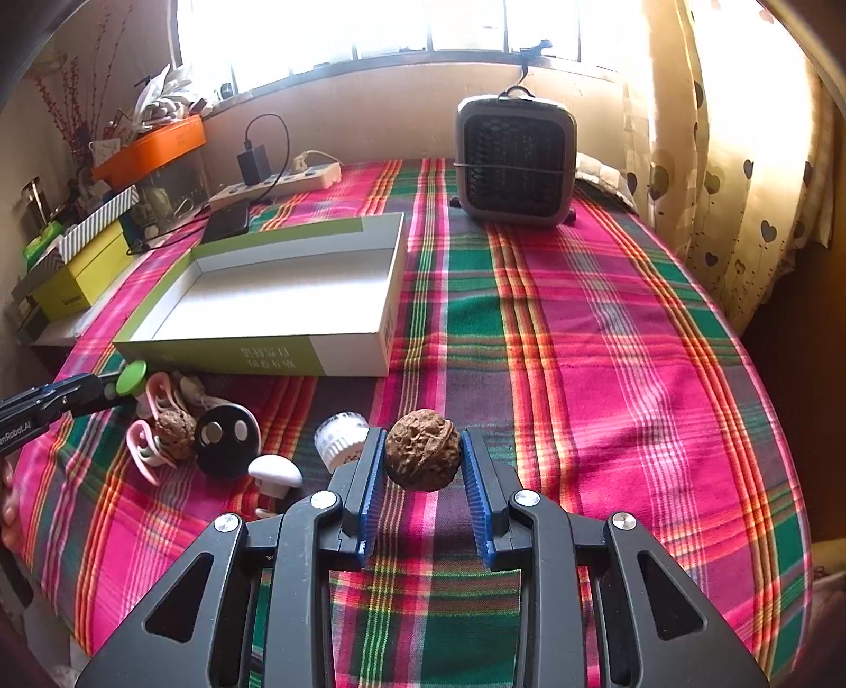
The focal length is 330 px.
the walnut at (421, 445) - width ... 2.6 centimeters
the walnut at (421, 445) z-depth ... 10.7 centimeters
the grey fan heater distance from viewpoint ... 24.3 centimeters
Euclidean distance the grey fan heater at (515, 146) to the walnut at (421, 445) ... 27.3 centimeters
